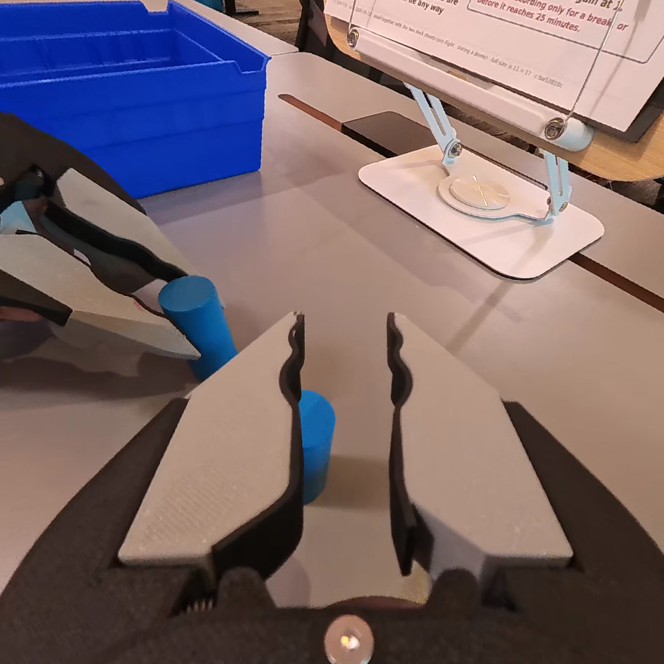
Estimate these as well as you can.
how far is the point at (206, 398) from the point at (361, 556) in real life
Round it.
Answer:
The point at (206, 398) lies at a distance from the point at (361, 556) of about 6 inches.
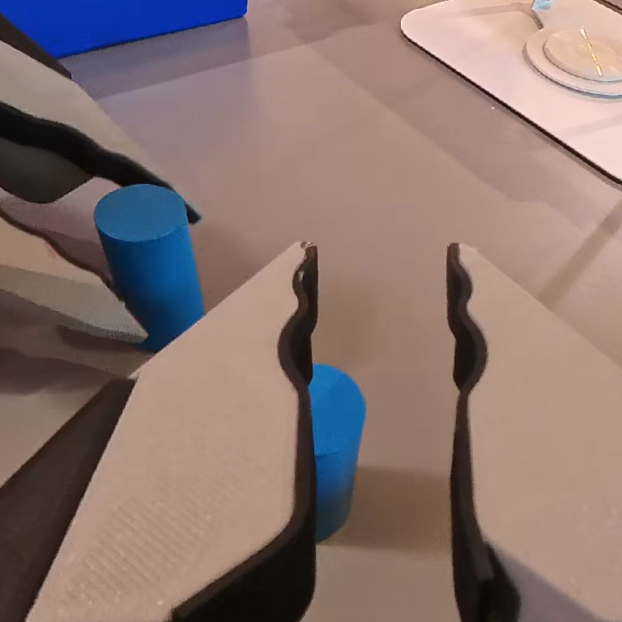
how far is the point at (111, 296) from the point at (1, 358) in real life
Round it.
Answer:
The point at (111, 296) lies at a distance from the point at (1, 358) of about 3 inches.
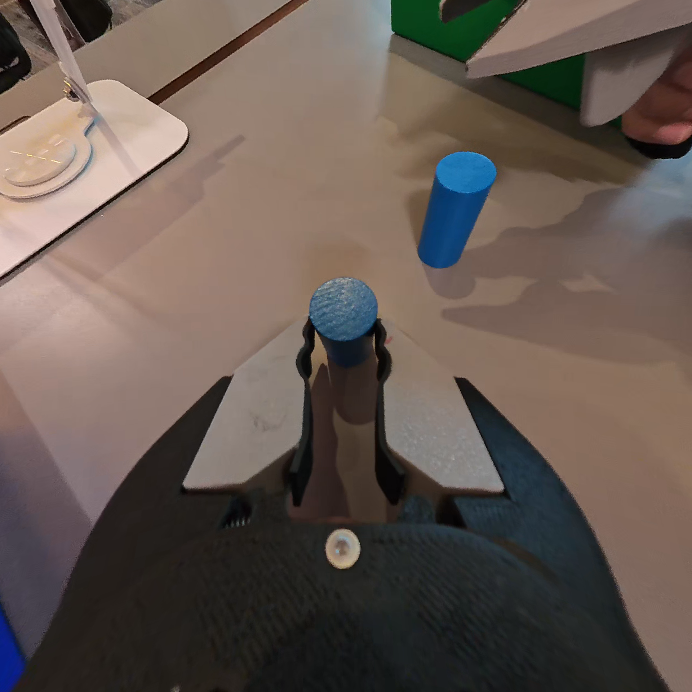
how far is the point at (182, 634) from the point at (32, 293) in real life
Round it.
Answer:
The point at (182, 634) lies at a distance from the point at (32, 293) of about 11 inches.
